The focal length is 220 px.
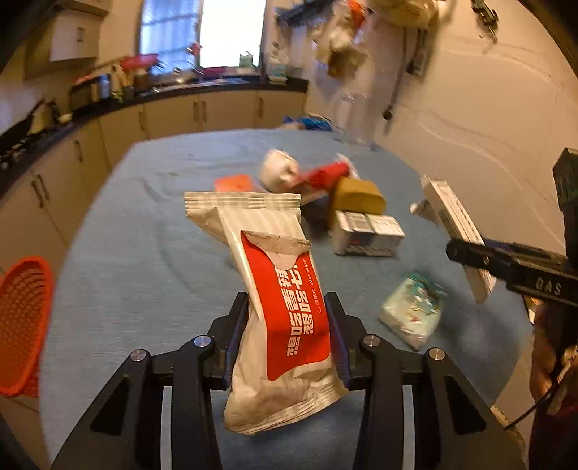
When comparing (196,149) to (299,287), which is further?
(196,149)

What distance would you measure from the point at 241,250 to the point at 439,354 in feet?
0.290

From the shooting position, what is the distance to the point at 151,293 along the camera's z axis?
0.173 metres

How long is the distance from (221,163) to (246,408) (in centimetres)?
38.2

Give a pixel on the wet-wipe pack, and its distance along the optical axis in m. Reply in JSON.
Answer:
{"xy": [282, 304], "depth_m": 0.084}

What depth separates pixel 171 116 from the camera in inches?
43.81

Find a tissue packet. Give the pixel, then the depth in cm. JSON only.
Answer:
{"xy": [412, 311], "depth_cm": 16.5}

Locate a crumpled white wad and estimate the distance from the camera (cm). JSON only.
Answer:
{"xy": [278, 170], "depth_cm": 29.4}

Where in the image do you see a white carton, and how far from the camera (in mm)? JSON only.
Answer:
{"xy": [369, 235], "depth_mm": 227}

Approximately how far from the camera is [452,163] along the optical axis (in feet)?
1.601

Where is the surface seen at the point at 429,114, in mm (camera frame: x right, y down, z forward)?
(453, -400, 513)

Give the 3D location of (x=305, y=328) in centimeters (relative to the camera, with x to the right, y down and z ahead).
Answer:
(0.7, 3.6, 8.6)

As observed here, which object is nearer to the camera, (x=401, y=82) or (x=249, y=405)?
(x=249, y=405)

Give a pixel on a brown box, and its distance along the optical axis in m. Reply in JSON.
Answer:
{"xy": [358, 195], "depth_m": 0.236}

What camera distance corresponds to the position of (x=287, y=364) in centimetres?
8.2

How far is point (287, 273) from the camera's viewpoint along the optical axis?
9.2cm

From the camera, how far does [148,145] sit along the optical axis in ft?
1.416

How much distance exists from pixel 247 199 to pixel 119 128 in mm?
1567

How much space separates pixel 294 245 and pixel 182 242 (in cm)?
17.2

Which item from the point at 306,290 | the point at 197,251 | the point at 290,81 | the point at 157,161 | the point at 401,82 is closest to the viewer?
the point at 306,290

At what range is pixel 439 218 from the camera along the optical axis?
0.491 ft

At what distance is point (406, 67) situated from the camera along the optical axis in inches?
19.79

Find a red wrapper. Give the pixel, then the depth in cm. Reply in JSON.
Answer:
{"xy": [325, 175], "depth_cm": 22.0}
